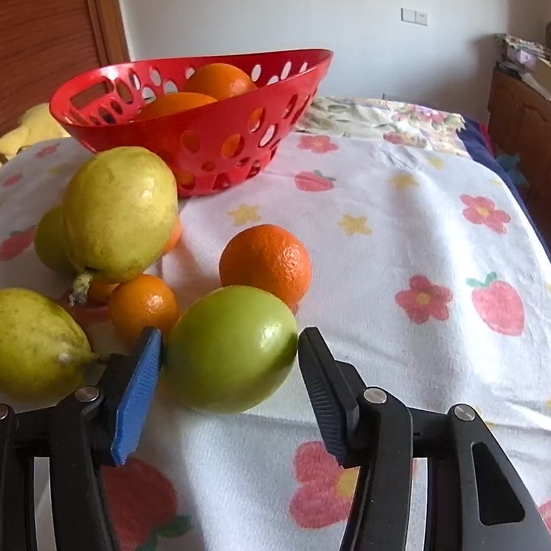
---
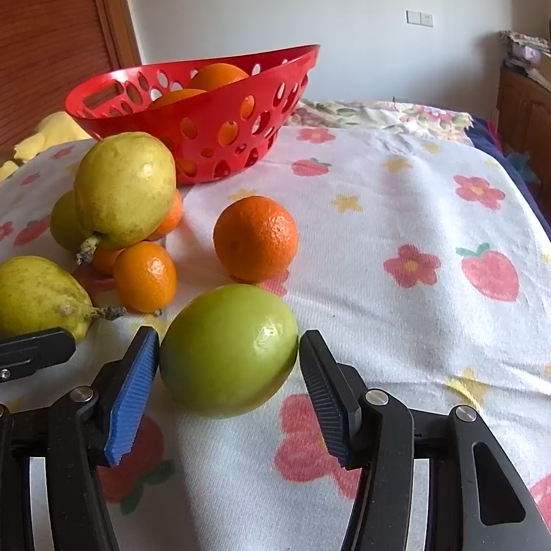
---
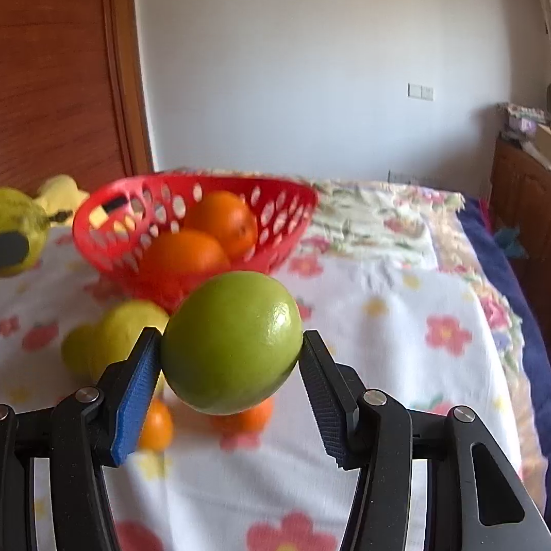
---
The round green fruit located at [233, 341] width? Approximately 0.044m.
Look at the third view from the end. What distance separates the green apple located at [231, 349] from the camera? Approximately 0.102m.
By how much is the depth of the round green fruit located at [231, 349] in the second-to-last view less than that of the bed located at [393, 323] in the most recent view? 0.168m.
